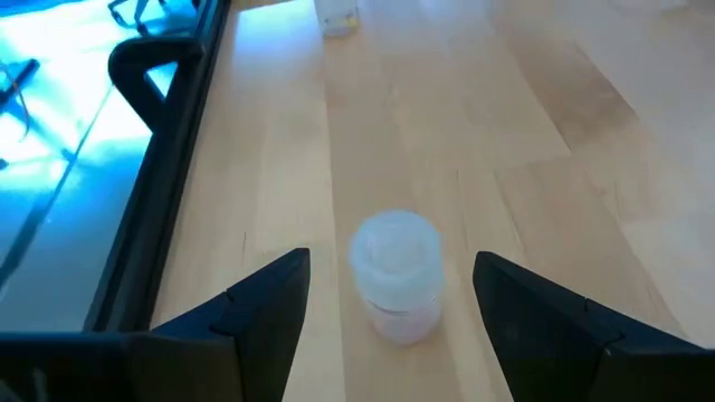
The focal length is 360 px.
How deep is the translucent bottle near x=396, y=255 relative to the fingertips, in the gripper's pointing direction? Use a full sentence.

The fingertips would draw level with the translucent bottle near x=396, y=255 after a forward move of 1.0 centimeters.

